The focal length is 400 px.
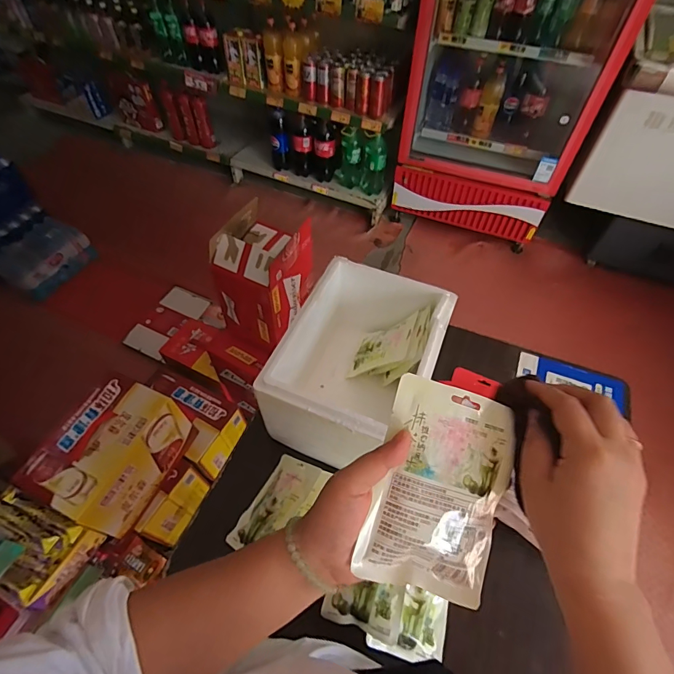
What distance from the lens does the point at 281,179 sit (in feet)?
6.624

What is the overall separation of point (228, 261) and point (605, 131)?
1.369 metres

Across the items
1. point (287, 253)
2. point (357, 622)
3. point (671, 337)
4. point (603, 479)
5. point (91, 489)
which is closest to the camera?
point (603, 479)

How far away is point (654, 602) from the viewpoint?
1.106 meters

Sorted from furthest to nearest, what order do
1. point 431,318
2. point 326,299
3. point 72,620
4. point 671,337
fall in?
point 671,337, point 326,299, point 431,318, point 72,620

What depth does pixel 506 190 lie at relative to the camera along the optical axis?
167.7cm

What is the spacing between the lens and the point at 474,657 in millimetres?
495

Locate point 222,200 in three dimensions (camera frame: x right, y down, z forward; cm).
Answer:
(-61.2, -73.1, 214.9)

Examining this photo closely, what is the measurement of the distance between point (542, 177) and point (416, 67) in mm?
638

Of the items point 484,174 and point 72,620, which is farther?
point 484,174

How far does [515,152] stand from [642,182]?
469mm

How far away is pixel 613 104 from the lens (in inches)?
51.57

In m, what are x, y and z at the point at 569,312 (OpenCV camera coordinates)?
(0.981, -0.105, 1.687)

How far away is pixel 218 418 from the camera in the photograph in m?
1.020

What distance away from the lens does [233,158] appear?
2109mm

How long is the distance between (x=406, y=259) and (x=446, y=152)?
1.571 ft

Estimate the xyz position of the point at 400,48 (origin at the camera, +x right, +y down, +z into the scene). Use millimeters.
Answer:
(251, -1137, 1577)

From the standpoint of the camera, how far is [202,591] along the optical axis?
28.8 centimetres

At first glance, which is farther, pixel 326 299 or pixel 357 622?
pixel 326 299

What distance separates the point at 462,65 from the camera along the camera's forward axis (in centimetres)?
154.7

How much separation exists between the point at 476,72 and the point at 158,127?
5.321 ft

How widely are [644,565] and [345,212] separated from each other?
173.0cm

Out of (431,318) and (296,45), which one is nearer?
(431,318)
